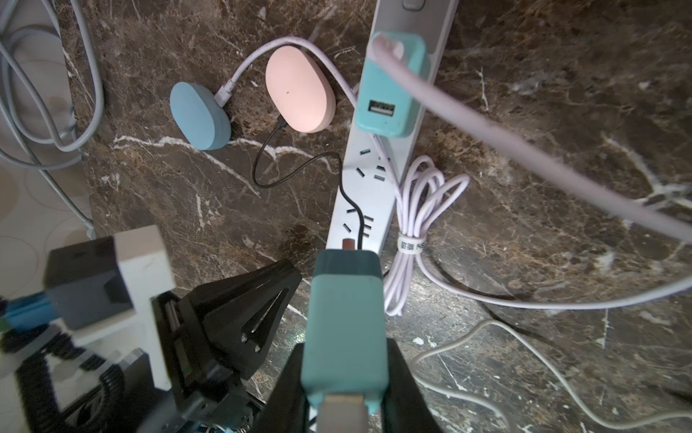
<question>How wide do my fingers need to spread to hold the teal charger adapter at (344, 349) in cm? Answer in JSON.</question>
<answer>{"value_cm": 2.5}</answer>
<question>Which is the closer of the two, the white power strip at (368, 188) or the teal charger adapter at (344, 349)? Answer in JSON.</question>
<answer>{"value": "teal charger adapter"}</answer>
